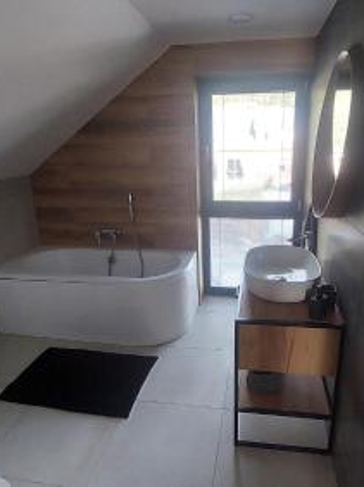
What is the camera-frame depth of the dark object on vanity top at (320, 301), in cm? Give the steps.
Edges: (322, 284), (322, 319)
Real span parallel to the image plane ≈ 16.8 cm
Span in pixels = 319 - 284 = 35 px
Focal length ≈ 350 px
Depth = focal length * real span / span in pixels = 350 * 16.8 / 35 = 168.0 cm
